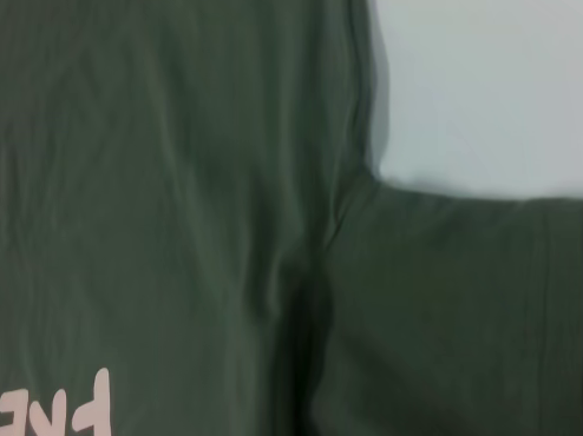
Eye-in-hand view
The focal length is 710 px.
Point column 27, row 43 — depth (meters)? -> Approximately 0.563 meters.
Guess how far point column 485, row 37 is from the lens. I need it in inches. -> It's roughly 11.0 inches from the lens.
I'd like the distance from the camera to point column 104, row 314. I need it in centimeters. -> The depth is 38.4 centimeters.
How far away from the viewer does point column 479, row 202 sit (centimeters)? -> Maybe 25.9 centimeters.
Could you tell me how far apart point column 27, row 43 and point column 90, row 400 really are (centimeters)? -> ~31.6 centimeters
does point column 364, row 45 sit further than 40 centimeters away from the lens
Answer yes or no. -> no
